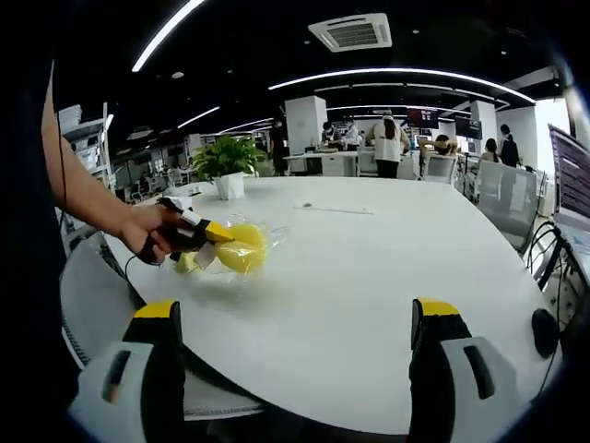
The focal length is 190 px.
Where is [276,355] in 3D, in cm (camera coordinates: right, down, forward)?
(-2.5, 16.7, 19.4)

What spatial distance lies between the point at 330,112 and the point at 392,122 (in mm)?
4226

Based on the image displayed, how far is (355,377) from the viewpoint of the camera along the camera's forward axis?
0.498 ft

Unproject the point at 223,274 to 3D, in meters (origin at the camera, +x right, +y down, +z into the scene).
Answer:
(-0.150, 0.114, 0.367)

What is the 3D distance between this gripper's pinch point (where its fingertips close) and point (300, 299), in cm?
17.9

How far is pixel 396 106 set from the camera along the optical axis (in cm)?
479.2

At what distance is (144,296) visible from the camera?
11.24 inches

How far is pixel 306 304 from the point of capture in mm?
280

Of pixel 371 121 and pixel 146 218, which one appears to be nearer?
pixel 146 218

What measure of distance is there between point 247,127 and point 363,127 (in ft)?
12.44

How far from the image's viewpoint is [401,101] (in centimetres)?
463.9

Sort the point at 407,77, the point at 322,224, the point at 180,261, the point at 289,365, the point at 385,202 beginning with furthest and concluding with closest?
the point at 407,77 > the point at 385,202 > the point at 322,224 > the point at 180,261 > the point at 289,365

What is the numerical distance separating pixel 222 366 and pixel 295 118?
19.797 ft

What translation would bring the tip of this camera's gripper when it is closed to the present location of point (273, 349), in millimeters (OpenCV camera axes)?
(-41, 108, 76)

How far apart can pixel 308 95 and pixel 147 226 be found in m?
5.96

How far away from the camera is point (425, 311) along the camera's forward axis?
0.07 meters

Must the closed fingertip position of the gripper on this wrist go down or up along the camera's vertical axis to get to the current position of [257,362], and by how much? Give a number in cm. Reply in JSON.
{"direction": "down", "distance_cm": 11.7}

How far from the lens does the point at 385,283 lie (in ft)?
0.97

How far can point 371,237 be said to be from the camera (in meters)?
0.46

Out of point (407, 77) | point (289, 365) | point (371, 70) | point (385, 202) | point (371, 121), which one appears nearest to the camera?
point (289, 365)

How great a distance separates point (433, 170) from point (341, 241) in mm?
2114

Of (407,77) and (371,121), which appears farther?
(371,121)

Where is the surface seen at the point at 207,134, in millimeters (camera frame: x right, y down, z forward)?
(-3062, -2907, 5756)

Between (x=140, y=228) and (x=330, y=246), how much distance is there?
0.39 meters

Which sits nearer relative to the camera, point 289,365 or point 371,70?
point 289,365

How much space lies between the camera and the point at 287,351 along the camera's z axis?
7.85 inches

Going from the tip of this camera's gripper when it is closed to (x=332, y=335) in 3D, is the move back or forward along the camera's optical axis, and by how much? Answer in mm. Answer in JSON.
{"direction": "forward", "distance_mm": 90}
